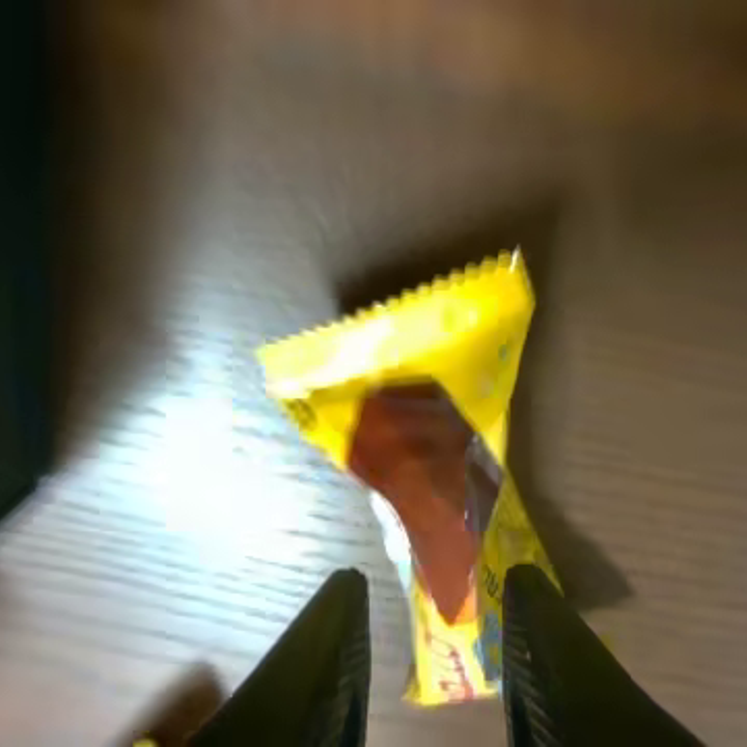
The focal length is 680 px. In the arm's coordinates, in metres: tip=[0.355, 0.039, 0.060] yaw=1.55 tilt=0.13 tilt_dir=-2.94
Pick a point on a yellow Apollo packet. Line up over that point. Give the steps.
Yellow Apollo packet: at (393, 380)
Spot straight below the gripper: (435, 423)
Gap right in the image: about -0.007 m
Gap up in the image: about 0.023 m
Image right, in the arm's axes = (cos(yaw), sin(yaw)) = (cos(1.55), sin(1.55)) = (0.021, 1.000)
Image up, in the arm's axes = (-sin(yaw), cos(yaw)) = (-1.000, 0.021)
Move = gap right * image right + gap up * image up = -0.007 * (0.021, 1.000) + 0.023 * (-1.000, 0.021) = (-0.023, -0.007) m
Target = tip + move = (0.355, 0.039) + (-0.023, -0.007) = (0.332, 0.032) m
Length of the move = sqrt((-0.023)^2 + (-0.007)^2) = 0.024 m
Already lined up (within 0.02 m)? 0.024 >= 0.02, so no
